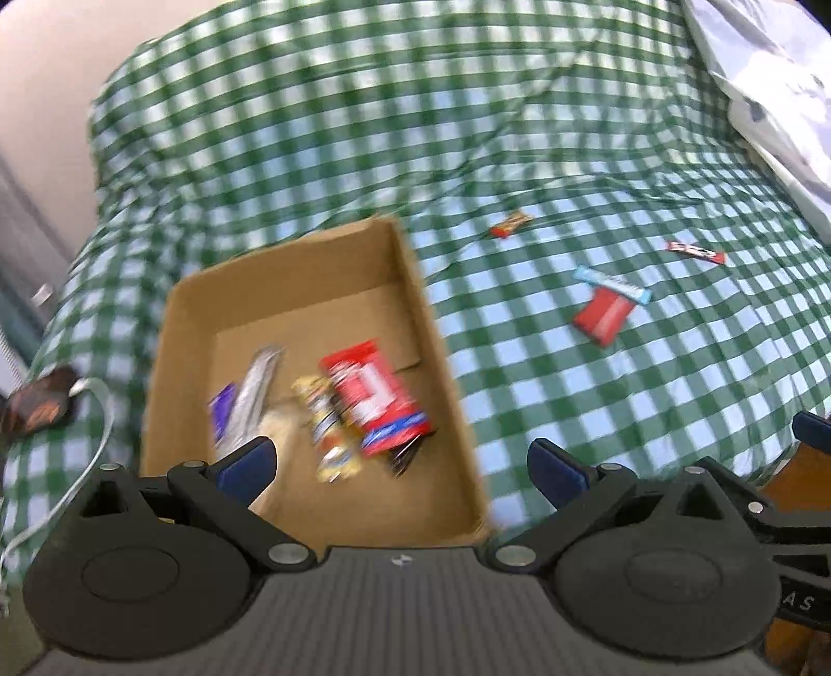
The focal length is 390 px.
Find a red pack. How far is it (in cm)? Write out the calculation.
Location: (376, 402)
Edge pixels: (343, 413), (400, 382)
Span in the image = sqrt((400 - 343)^2 + (413 - 382)^2) = 65 px
Real span: about 6.5 cm
Distance from the camera = focal length * real span / span in the image = 390 * 6.5 / 65 = 39.0 cm
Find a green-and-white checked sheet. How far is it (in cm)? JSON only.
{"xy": [266, 122], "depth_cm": 53.1}
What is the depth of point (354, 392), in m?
0.372
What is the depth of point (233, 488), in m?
0.102
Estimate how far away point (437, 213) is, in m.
0.578
